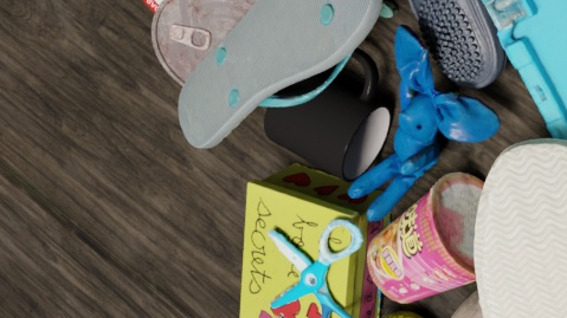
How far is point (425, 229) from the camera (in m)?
0.91
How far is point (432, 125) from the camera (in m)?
0.89
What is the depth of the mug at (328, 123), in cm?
97.3
